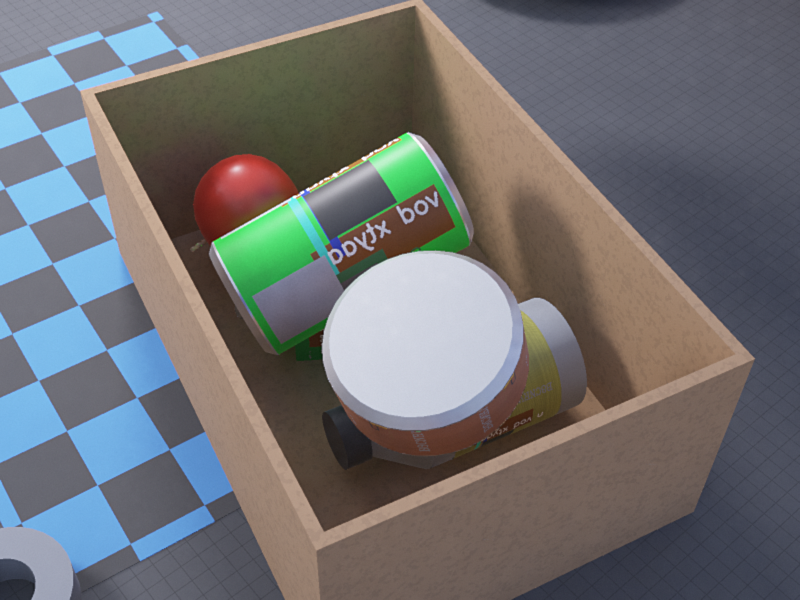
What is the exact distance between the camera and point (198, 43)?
31.89 inches

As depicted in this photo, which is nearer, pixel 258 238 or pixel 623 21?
pixel 258 238

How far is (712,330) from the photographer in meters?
0.471

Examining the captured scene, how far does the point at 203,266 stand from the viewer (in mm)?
653

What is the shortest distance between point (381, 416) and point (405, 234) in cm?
12.4

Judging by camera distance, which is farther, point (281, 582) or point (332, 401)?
point (332, 401)

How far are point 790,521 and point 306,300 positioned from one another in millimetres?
263

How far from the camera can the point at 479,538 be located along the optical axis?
45.4 cm

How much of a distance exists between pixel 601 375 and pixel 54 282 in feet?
1.047

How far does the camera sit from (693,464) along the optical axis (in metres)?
0.507

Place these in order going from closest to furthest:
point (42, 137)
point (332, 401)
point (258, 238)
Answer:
point (258, 238) < point (332, 401) < point (42, 137)

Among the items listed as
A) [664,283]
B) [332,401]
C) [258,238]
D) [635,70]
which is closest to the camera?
[664,283]

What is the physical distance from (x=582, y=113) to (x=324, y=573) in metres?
0.446

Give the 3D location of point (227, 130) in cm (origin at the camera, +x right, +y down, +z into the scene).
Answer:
(-9.9, -9.7, 63.1)

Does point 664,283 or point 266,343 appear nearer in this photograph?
point 664,283

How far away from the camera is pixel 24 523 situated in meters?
0.539

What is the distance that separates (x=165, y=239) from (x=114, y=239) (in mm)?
182

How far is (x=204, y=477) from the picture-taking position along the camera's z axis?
0.558 m

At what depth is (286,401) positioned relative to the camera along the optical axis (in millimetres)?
587

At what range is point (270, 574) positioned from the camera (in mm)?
523

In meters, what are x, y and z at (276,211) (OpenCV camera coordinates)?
(-0.061, -0.044, 0.549)

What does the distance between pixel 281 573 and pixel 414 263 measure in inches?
5.99

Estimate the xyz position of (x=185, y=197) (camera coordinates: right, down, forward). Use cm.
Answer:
(-12.6, -6.0, 65.1)
